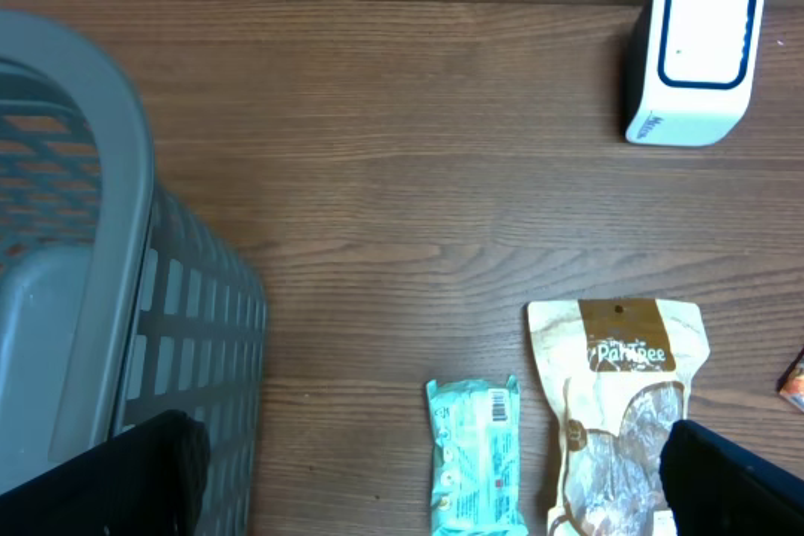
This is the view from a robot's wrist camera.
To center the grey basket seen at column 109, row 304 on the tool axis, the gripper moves 0.087 m left and 0.006 m up.
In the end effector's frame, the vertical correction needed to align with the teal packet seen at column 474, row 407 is 0.202 m down.
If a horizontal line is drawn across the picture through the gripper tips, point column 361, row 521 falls below it.
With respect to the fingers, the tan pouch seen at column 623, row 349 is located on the right.
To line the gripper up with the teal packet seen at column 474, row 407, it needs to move 0.035 m right.
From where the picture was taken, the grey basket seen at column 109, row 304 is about 0.131 m away.
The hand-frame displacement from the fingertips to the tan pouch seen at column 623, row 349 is 0.155 m right, 0.157 m down and 0.252 m forward.
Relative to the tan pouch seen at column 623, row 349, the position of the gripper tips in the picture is lower.
